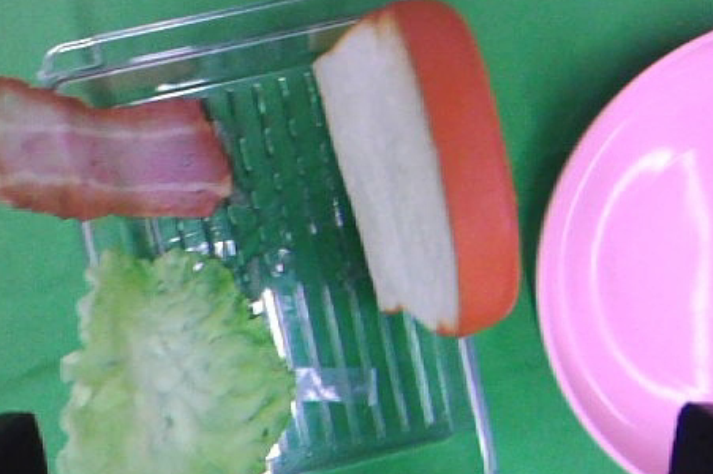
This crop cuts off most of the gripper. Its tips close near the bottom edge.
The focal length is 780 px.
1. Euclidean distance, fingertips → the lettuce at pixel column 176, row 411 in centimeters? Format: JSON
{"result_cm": 20.8}
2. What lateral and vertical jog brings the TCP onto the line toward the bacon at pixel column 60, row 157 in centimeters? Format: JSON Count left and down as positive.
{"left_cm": 10.0, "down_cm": -0.9}
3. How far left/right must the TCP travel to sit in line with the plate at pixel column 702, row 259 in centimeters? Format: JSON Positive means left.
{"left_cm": -15.5}
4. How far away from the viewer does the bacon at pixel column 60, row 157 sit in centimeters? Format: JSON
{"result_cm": 27.1}
